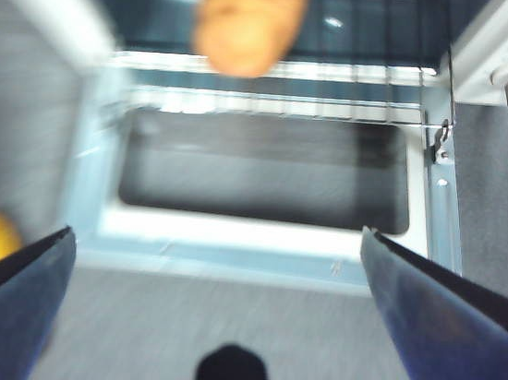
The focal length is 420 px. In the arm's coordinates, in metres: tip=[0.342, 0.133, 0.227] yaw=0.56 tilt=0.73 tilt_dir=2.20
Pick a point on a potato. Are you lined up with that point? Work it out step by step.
Potato: pixel (248, 17)
Where the gripper would land if it went straight down: (238, 281)
Error right in the picture: about 0.009 m
Error up in the picture: about 0.141 m
Picture right, in the arm's axes = (cos(yaw), sin(yaw)) = (cos(0.56), sin(0.56)) = (0.847, 0.531)
Picture up, in the arm's axes = (-sin(yaw), cos(yaw)) = (-0.531, 0.847)
Move = error right * picture right + error up * picture up = 0.009 * (0.847, 0.531) + 0.141 * (-0.531, 0.847) = (-0.067, 0.124) m
Target = tip + move = (0.342, 0.133) + (-0.067, 0.124) = (0.275, 0.257) m
Distance to move = sqrt((-0.067)^2 + 0.124^2) = 0.141 m
Lined up (within 0.02 m)? 0.141 >= 0.02, so no
